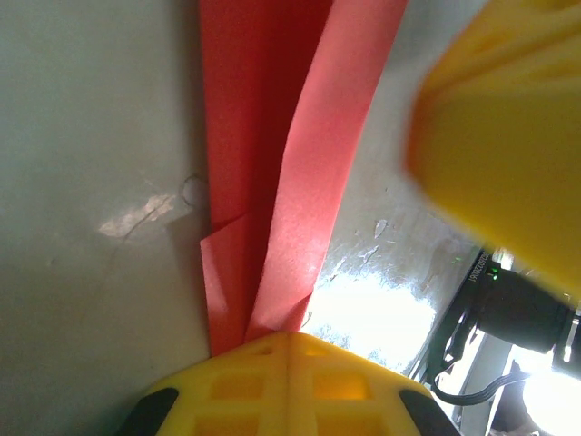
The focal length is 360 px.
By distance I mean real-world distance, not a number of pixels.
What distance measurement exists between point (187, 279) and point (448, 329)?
0.885 feet

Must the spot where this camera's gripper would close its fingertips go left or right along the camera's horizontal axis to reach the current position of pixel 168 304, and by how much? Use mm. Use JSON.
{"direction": "left", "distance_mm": 22}

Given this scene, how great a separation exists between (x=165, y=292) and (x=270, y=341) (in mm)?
32

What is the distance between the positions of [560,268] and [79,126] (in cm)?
6.2

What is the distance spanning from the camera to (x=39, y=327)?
0.048 metres

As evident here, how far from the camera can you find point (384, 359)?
182 mm

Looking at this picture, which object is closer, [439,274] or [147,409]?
[147,409]

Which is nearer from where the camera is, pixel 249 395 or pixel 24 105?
pixel 24 105

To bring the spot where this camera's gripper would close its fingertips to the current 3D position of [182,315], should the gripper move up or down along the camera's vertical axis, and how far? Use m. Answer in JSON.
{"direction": "up", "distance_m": 0.016}

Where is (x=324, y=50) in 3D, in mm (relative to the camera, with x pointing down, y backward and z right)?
(-31, -64, 7)

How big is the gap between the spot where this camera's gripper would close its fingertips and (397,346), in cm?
12.2

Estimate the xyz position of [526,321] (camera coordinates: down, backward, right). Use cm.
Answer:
(8.3, -29.4, 20.1)

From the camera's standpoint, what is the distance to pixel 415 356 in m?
0.238

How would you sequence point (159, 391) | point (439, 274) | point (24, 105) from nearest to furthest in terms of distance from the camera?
1. point (24, 105)
2. point (159, 391)
3. point (439, 274)

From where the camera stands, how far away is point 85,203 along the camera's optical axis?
4.8 cm

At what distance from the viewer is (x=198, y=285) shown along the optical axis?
68 mm

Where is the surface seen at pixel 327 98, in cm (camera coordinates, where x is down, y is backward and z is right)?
(-2.4, -6.9, 0.8)

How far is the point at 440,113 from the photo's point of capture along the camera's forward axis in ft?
0.145

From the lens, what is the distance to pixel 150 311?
0.061 meters

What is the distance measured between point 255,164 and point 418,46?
0.082m

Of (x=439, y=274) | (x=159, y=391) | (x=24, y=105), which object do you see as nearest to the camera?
(x=24, y=105)

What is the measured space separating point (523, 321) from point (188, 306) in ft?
1.056

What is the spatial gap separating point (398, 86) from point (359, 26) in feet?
0.155

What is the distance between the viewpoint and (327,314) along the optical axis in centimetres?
11.5

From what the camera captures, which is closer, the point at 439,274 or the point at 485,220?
the point at 485,220

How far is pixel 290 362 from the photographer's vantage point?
0.241ft

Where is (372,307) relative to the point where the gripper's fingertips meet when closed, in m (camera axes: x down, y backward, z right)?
(0.001, -0.053, 0.035)
